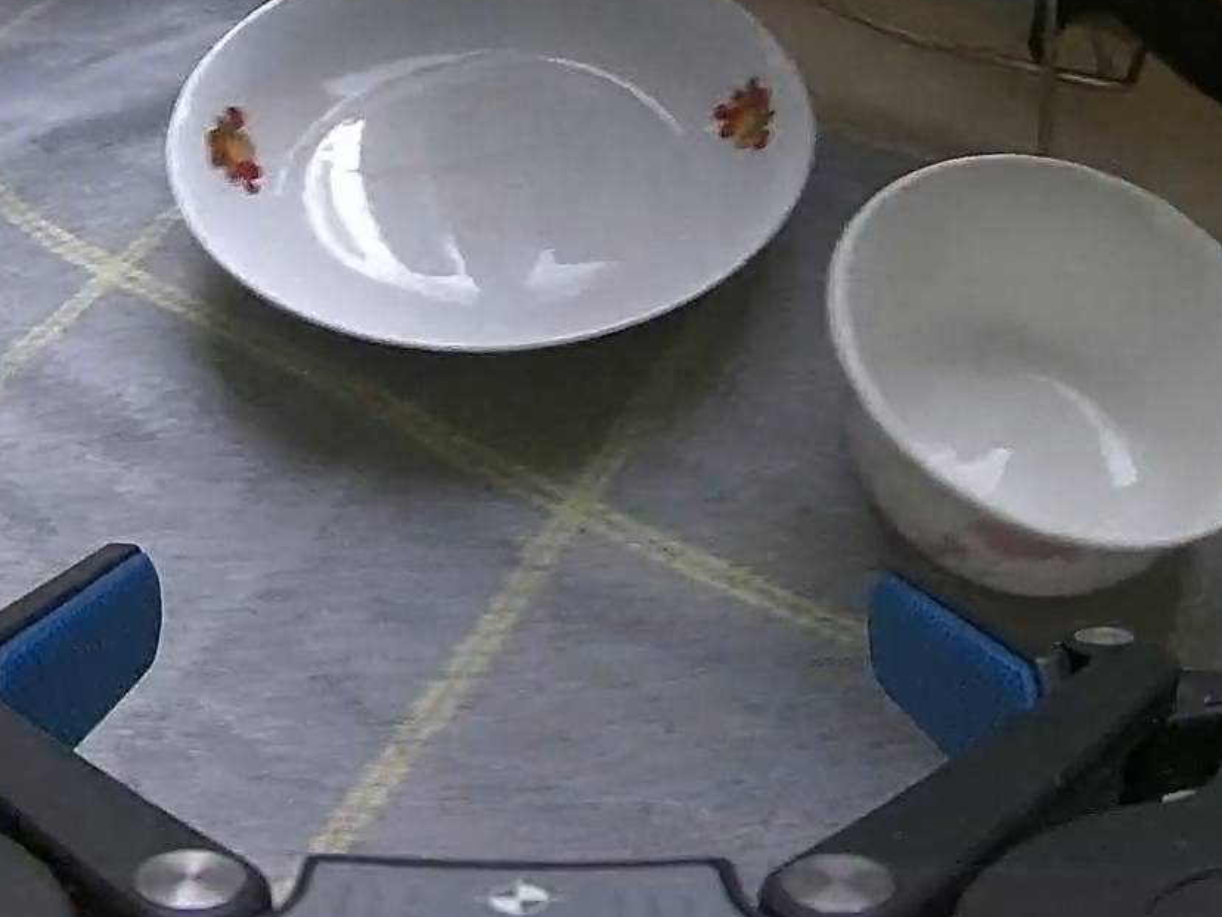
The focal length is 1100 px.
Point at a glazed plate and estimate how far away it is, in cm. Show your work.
Pixel: (452, 143)
Edges: (168, 144), (813, 144)
Span in the image = 813 − 168 = 645 px
True span ≈ 18.1 cm
Depth = focal length × true span ÷ span in the image = 1100 × 18.1 ÷ 645 = 30.9 cm
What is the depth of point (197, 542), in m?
0.251
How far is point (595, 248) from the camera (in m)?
0.304
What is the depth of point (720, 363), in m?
0.282
